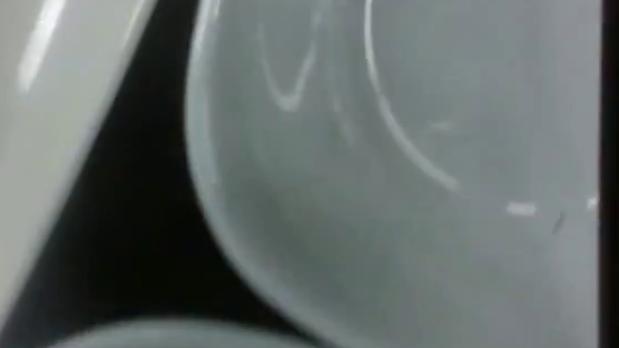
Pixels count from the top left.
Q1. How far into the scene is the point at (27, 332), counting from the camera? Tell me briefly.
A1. 0.198 m.

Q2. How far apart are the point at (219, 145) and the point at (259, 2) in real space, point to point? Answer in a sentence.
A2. They're about 0.026 m apart.

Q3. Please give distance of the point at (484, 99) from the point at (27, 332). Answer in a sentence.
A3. I'd say 0.100 m.

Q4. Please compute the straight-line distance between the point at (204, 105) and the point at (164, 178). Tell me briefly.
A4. ~0.025 m

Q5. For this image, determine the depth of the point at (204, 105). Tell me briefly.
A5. Maybe 0.175 m.

